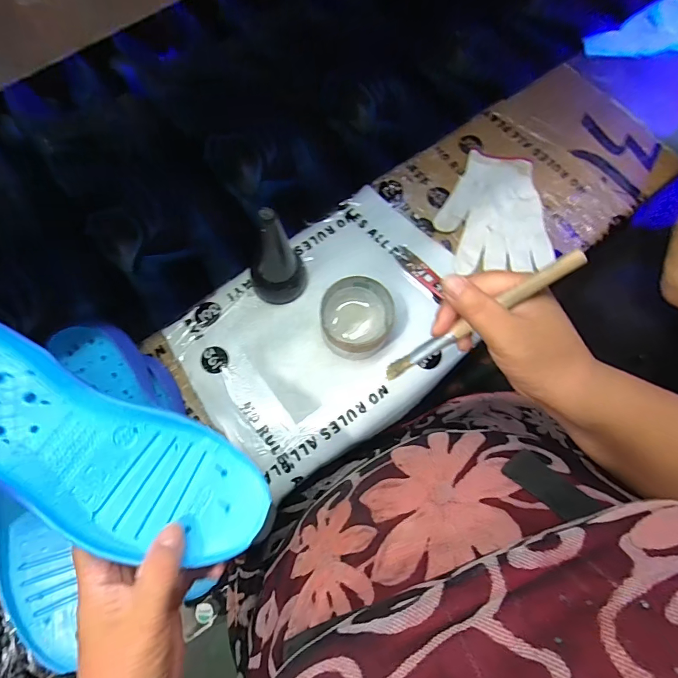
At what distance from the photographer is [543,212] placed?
542 mm

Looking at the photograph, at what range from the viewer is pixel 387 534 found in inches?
10.96

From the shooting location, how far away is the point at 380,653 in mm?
178

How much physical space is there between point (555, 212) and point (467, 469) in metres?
0.409

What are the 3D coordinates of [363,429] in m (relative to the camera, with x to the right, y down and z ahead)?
(0.028, 0.103, 0.468)

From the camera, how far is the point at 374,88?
630 millimetres

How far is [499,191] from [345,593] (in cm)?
50.9

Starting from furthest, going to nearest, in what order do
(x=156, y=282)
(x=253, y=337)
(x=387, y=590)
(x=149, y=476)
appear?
(x=156, y=282)
(x=253, y=337)
(x=149, y=476)
(x=387, y=590)

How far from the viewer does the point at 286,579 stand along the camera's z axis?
1.031 feet

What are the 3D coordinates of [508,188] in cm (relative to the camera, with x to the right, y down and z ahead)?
(22.8, -20.2, 55.5)

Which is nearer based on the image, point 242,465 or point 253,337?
point 242,465

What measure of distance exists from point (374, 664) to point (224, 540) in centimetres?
14.2

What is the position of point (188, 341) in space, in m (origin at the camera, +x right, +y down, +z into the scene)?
(-0.178, 0.003, 0.487)

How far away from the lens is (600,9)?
0.731 metres

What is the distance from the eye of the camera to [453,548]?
256 mm

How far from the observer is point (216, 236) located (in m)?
0.581

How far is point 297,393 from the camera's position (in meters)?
0.474

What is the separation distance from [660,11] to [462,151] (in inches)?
18.00

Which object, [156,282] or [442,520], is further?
[156,282]

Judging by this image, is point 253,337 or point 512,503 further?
point 253,337

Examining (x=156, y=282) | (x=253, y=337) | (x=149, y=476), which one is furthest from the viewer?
(x=156, y=282)

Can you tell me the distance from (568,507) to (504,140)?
510 mm

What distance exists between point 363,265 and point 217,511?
338 millimetres
